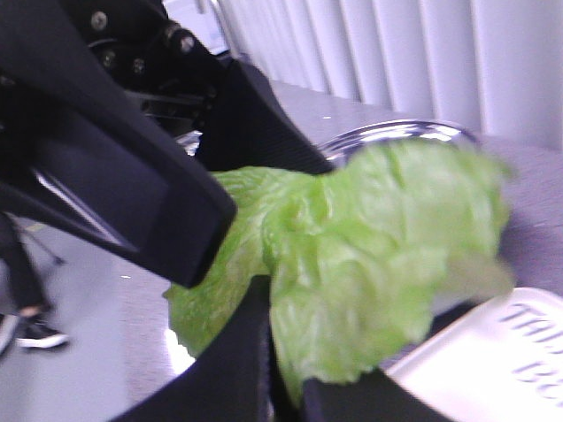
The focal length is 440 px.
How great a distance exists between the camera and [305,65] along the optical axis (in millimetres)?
1169

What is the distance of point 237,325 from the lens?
8.9cm

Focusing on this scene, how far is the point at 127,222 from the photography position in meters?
0.10

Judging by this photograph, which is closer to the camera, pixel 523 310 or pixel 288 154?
pixel 288 154

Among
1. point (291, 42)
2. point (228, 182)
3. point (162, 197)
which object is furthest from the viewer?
point (291, 42)

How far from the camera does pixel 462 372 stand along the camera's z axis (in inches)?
15.79

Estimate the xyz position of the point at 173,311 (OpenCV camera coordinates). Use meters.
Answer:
(-0.033, 0.031, 0.138)

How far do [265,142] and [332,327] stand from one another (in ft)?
0.34

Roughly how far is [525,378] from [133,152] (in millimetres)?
402

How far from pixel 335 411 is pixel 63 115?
0.09 m

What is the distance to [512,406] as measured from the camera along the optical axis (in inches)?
14.41

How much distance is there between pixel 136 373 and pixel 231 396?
0.52 meters

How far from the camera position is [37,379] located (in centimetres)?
179.2

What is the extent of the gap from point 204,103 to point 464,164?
128 mm

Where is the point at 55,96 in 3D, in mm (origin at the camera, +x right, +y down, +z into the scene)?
(-48, -24, 93)

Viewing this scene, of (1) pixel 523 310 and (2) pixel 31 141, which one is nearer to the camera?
(2) pixel 31 141

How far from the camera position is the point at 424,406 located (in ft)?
0.21

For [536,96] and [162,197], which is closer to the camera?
[162,197]

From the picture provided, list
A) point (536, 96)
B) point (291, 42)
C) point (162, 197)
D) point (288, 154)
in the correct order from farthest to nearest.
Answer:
point (291, 42) > point (536, 96) > point (288, 154) > point (162, 197)

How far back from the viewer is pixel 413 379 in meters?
0.41

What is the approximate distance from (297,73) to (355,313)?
1237 mm

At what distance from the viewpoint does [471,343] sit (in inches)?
16.57

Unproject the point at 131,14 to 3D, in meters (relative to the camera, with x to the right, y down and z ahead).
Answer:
(-0.049, -0.065, 0.144)
